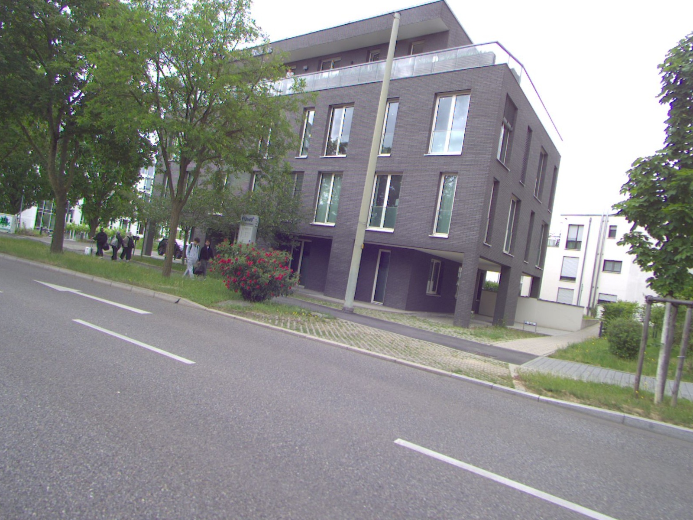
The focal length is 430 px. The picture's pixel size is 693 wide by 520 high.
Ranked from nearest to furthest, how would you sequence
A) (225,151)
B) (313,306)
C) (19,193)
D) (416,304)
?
(225,151) → (313,306) → (416,304) → (19,193)

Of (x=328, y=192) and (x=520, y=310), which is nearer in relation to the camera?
(x=328, y=192)

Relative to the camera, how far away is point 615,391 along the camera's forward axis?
23.1ft

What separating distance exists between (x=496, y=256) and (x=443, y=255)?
3.06 meters

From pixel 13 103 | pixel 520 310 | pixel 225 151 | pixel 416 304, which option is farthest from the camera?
pixel 520 310

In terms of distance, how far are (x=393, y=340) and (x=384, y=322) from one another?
346 cm

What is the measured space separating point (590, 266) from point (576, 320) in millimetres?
14751

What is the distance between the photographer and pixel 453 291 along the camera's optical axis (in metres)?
24.5

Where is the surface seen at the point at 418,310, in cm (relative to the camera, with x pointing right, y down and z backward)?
(361, 247, -2128)

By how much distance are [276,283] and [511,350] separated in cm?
667

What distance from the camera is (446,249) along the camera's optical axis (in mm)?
17868

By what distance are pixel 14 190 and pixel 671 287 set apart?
43.7 m

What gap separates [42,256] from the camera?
16188 millimetres

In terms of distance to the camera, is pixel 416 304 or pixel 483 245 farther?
pixel 416 304

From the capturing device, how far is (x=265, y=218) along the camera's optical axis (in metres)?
19.5

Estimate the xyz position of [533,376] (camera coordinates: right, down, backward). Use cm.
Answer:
(344, 206, -767)

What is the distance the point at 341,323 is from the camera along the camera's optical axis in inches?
466

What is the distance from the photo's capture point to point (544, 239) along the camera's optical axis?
26260 mm

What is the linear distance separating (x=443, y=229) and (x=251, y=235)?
844 cm

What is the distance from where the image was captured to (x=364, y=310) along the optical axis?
699 inches

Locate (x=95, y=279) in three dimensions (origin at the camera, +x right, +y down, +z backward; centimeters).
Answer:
(-731, 55, -1278)

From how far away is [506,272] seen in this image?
21169 millimetres
